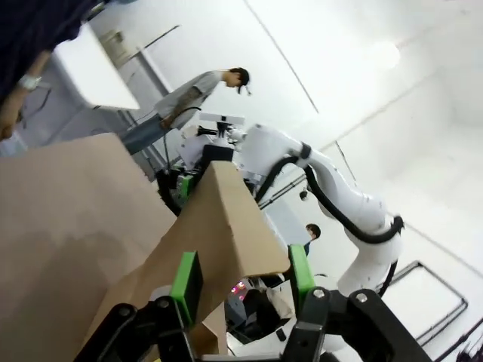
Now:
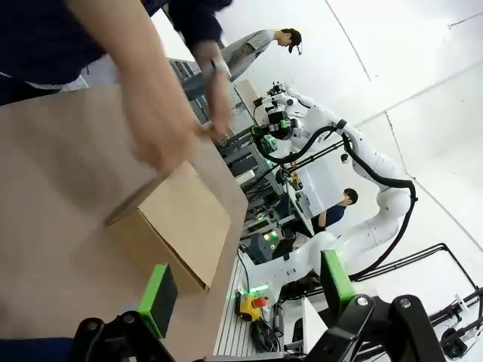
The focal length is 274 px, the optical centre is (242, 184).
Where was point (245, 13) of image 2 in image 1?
[187, 52]
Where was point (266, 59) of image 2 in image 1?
[210, 100]
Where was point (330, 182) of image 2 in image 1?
[292, 220]
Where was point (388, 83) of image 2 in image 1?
[336, 112]
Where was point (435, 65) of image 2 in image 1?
[382, 88]
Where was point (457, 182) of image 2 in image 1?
[418, 199]
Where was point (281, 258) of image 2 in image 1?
[274, 336]
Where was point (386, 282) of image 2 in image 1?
hidden
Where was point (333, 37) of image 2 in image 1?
[277, 71]
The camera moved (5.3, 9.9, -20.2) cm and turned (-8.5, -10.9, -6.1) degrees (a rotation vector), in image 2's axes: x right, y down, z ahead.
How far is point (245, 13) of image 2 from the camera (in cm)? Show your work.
In image 1: (187, 52)
Lens distortion: too large to triangulate
Depth ≈ 343.4 cm
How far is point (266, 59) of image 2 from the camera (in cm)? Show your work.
In image 1: (210, 100)
Lens distortion: too large to triangulate
Depth ≈ 373.6 cm
